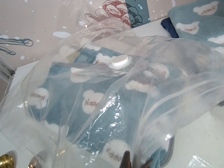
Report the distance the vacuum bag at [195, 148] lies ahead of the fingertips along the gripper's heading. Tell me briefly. Roughly 14.0 cm ahead of the tips.
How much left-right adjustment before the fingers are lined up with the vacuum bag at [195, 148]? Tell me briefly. That's 13.0 cm to the right.
